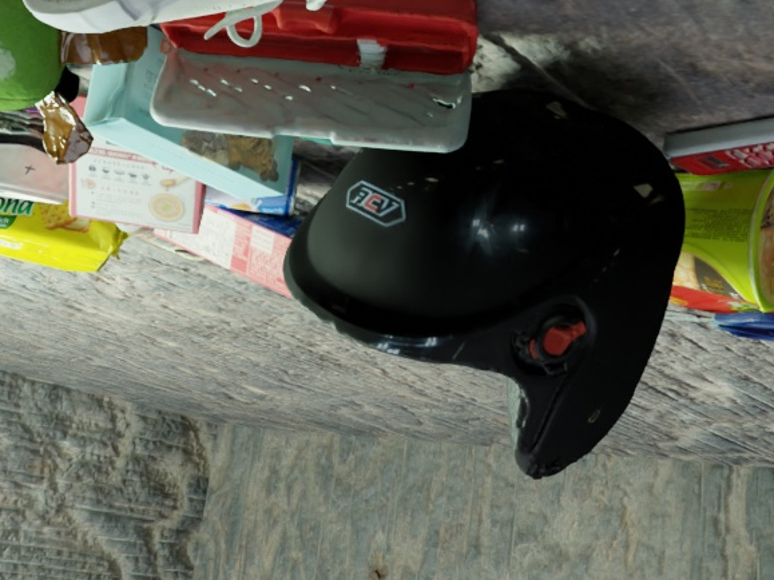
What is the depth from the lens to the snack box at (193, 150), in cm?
90.9
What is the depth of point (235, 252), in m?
1.086
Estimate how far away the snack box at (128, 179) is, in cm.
101.5
